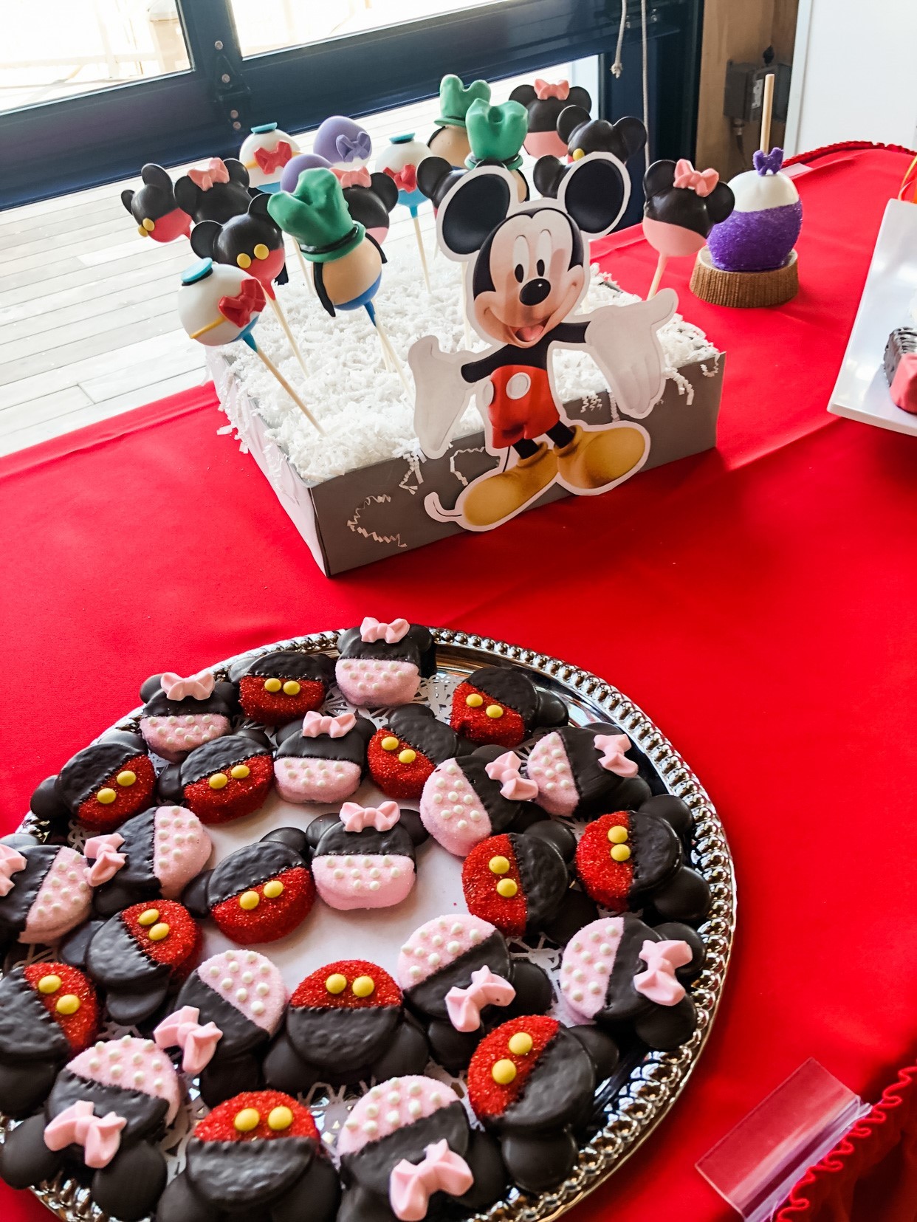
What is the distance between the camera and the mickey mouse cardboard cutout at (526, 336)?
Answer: approx. 76.2 centimeters
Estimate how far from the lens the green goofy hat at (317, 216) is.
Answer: approx. 73.2 centimeters
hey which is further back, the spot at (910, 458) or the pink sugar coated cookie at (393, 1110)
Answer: the spot at (910, 458)
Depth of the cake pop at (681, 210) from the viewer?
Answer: approx. 79.8 centimeters
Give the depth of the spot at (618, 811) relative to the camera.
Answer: approx. 66.3 centimeters
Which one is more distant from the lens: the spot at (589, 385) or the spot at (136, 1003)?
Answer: the spot at (589, 385)
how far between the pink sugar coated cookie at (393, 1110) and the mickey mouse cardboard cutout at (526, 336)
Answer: approx. 40.1 centimeters
